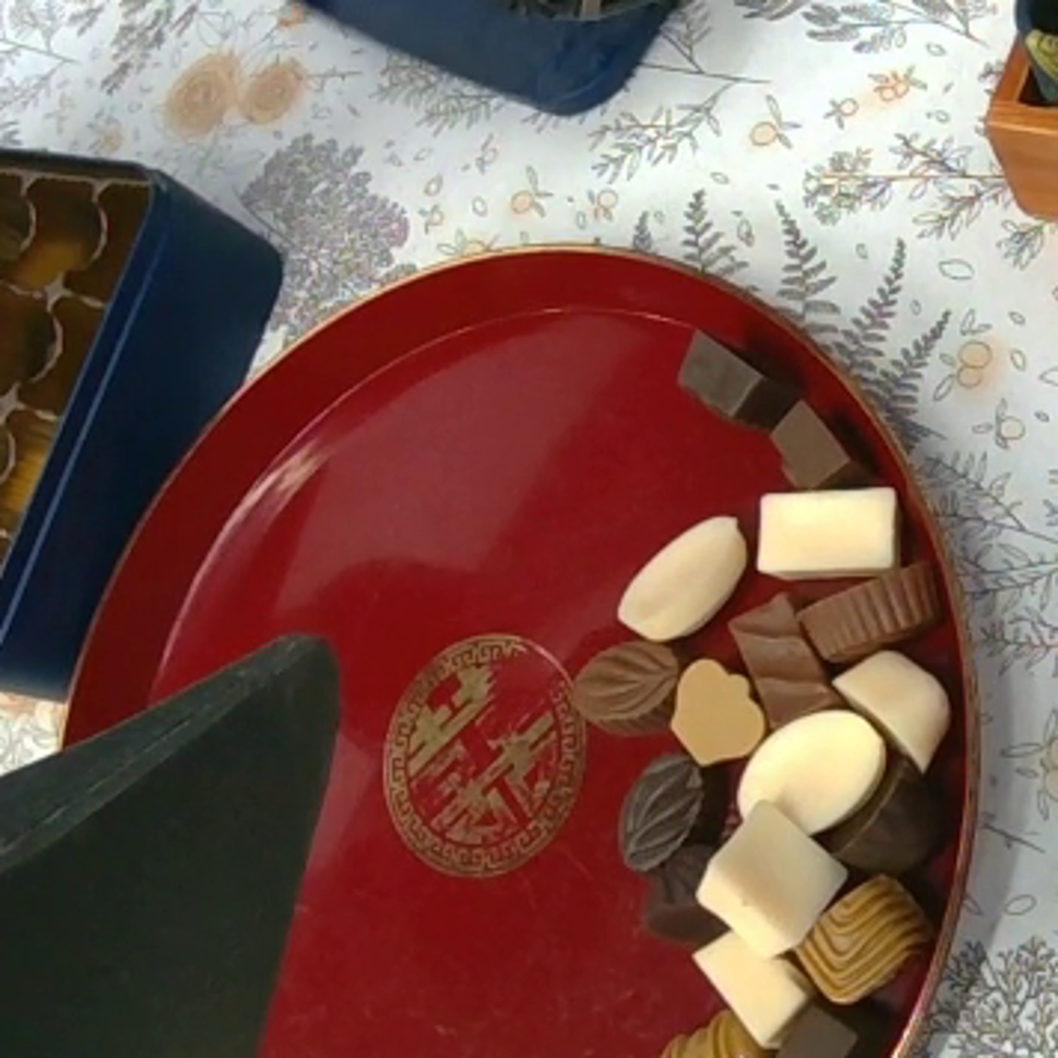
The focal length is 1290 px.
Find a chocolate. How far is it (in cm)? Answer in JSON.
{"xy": [884, 610], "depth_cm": 31.3}
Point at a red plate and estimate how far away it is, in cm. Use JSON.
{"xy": [420, 506], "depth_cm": 41.2}
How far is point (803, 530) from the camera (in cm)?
33.5
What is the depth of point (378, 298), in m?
0.414
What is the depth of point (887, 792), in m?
0.297
